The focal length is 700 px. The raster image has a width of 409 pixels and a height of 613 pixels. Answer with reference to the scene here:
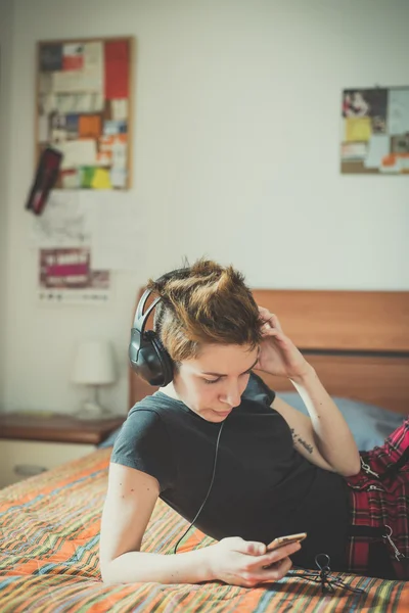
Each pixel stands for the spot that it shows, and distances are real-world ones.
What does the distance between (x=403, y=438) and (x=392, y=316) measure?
1468 mm

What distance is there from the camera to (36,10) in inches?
129

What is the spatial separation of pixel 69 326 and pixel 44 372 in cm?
25

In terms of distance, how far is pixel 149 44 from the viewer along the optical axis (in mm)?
3145

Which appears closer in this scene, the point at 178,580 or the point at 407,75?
the point at 178,580

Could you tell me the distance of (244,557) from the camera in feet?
3.24

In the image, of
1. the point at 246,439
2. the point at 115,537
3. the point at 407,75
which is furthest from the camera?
the point at 407,75

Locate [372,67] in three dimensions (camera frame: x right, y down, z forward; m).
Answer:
(0.70, -1.00, 2.90)

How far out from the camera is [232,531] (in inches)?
48.0

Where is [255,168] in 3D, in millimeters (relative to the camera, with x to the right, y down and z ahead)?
(221, -604, 3031)

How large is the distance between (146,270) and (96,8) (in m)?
1.23

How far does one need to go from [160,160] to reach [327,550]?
2.22m

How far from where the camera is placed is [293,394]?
255 centimetres

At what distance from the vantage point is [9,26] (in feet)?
10.8

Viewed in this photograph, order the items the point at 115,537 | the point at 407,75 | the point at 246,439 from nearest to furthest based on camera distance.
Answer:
1. the point at 115,537
2. the point at 246,439
3. the point at 407,75

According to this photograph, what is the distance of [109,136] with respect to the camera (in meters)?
3.18

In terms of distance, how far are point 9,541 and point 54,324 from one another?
1.85 m

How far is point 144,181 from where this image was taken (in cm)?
316

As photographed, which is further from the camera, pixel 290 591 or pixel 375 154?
pixel 375 154

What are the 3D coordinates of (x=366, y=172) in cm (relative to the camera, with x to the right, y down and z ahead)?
(68, -56, 291)

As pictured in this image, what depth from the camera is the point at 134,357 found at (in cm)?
118

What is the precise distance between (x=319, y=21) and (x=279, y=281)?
43.9 inches

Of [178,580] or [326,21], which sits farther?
[326,21]
